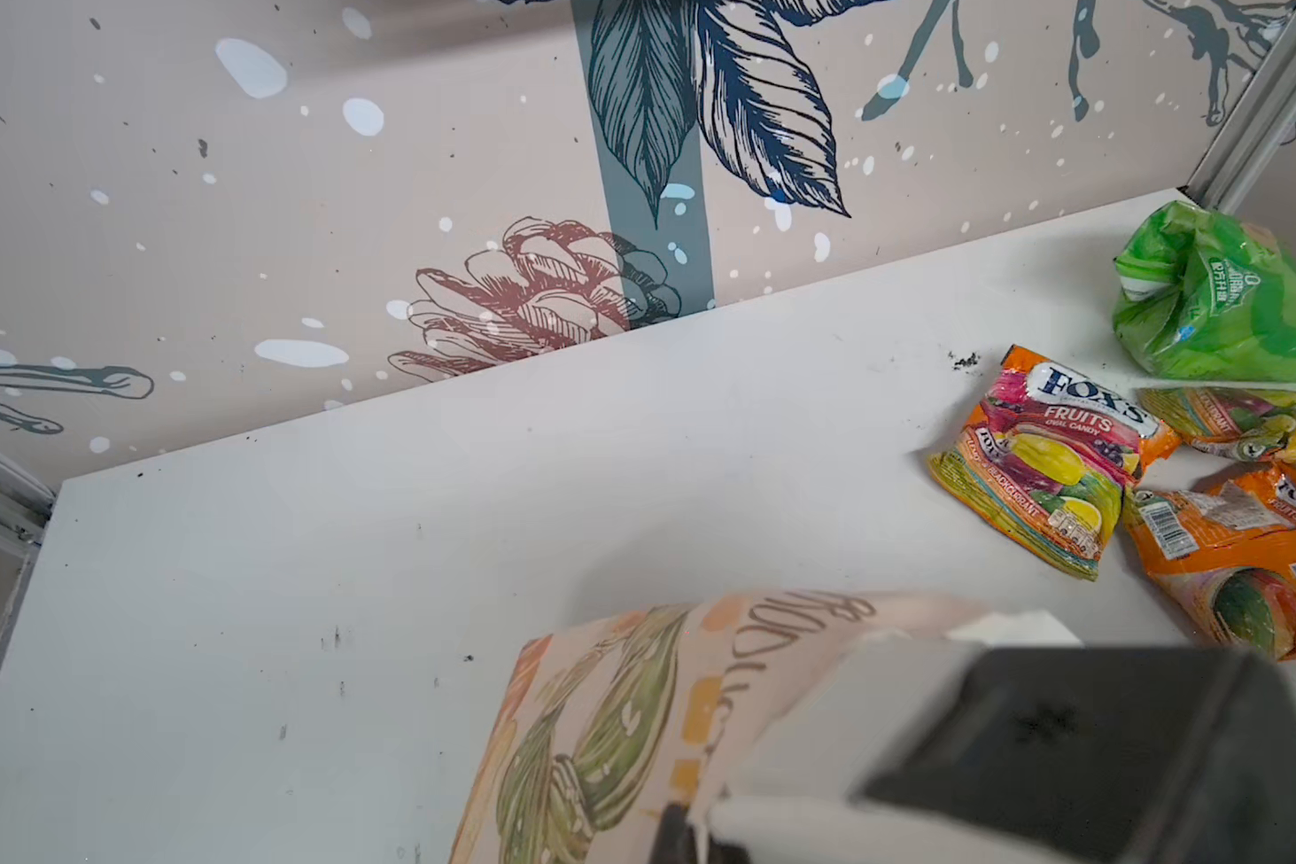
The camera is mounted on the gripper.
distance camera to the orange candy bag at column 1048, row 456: 0.424 m
